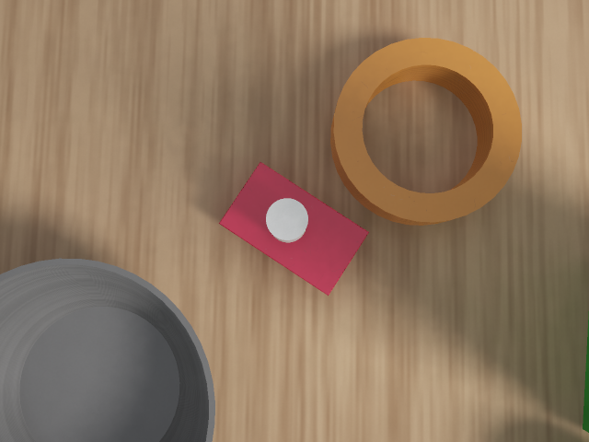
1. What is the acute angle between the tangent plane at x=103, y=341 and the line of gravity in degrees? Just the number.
90
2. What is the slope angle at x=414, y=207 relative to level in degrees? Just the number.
0
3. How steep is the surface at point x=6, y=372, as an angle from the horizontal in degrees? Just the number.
55
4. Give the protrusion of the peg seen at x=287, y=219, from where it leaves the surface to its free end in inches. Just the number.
1.2
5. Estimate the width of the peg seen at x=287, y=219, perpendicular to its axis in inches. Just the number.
0.9
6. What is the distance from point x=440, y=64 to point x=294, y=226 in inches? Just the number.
5.2
